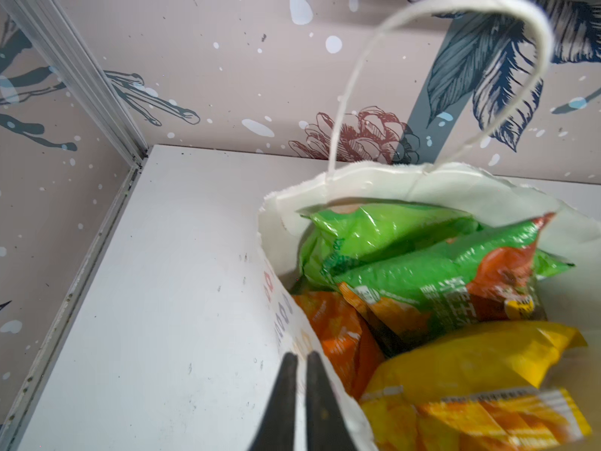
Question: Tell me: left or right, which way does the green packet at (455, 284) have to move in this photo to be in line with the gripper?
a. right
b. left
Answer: b

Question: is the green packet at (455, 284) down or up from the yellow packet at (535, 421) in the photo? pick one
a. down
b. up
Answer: b

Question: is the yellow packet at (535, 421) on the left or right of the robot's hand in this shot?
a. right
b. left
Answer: a

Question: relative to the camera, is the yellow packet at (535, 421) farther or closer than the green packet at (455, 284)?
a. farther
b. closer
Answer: b

